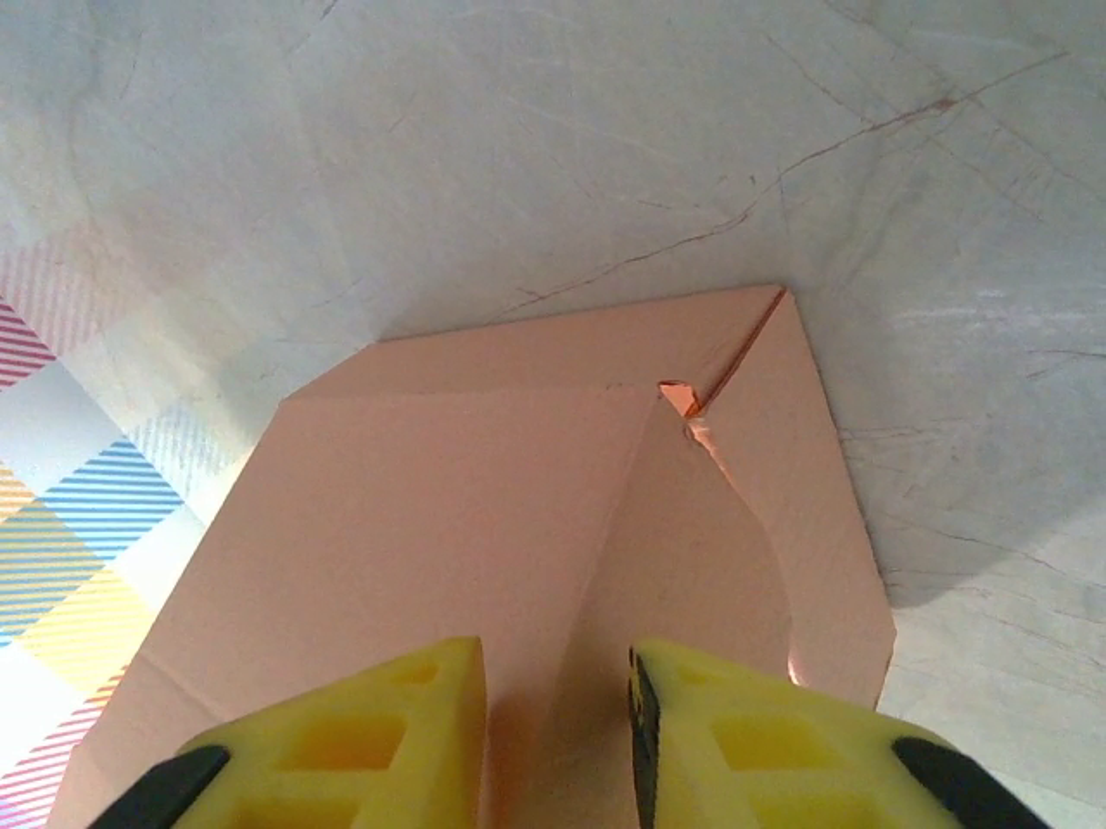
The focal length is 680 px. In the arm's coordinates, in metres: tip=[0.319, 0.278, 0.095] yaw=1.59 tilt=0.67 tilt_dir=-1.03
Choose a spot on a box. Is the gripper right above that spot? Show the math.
Box: pixel (562, 487)
Going straight down, the gripper lands at: (555, 672)
Error right in the image ≈ -0.016 m
Error up in the image ≈ 0.002 m
Image right, in the arm's axes = (cos(yaw), sin(yaw)) = (cos(1.59), sin(1.59)) = (-0.019, 1.000)
Image up, in the arm's axes = (-sin(yaw), cos(yaw)) = (-1.000, -0.019)
Move = error right · image right + error up · image up = -0.016 · (-0.019, 1.000) + 0.002 · (-1.000, -0.019) = (-0.002, -0.016) m
New position = tip + move = (0.319, 0.278) + (-0.002, -0.016) = (0.317, 0.262) m
Length of the move = √((-0.002)² + (-0.016)²) = 0.016 m
Lined up (within 0.02 m)? 0.016 < 0.02, so yes
